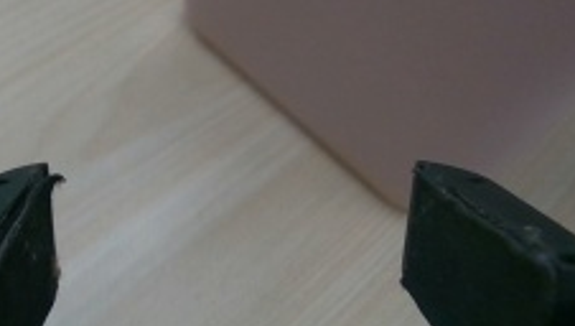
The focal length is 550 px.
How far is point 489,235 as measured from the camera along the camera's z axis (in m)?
0.08

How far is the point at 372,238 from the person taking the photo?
0.21 meters

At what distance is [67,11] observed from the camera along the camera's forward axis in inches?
9.46

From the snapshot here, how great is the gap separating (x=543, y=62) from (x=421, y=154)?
0.182 feet

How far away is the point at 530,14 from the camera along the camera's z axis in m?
0.15

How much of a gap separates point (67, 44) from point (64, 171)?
0.213ft

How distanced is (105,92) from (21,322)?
159 mm

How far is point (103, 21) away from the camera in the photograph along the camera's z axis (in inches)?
9.49

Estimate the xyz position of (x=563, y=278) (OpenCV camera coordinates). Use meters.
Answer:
(0.032, 0.014, 0.072)

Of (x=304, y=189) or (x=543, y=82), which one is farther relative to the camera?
(x=304, y=189)

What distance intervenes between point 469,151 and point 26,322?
154 mm

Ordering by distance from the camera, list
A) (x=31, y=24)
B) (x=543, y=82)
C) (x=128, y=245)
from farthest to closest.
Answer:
(x=31, y=24) → (x=128, y=245) → (x=543, y=82)

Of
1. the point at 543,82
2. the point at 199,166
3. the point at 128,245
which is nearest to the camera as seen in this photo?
the point at 543,82

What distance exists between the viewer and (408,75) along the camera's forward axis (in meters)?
0.19

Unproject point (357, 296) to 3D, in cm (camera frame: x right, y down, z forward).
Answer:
(2.3, 4.6, 19.8)

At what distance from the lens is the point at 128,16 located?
9.67 inches

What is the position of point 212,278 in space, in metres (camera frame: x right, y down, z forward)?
(-0.026, 0.040, 0.190)

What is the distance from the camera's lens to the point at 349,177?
22.4cm

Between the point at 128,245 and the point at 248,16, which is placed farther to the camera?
the point at 248,16

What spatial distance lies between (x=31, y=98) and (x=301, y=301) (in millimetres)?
133

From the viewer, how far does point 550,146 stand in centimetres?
25.1

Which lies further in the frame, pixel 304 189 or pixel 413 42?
pixel 304 189

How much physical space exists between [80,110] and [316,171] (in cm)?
9.8
